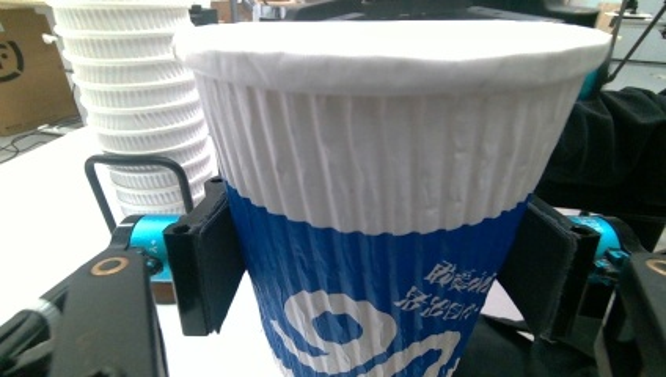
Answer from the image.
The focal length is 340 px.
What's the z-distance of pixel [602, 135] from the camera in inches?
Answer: 11.9
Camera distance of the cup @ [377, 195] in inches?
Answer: 2.2
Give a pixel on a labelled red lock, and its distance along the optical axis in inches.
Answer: No labelled red lock in view.
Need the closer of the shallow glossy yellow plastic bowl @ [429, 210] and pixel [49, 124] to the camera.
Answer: Shallow glossy yellow plastic bowl not found.
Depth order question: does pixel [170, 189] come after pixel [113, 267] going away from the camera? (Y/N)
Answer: Y.
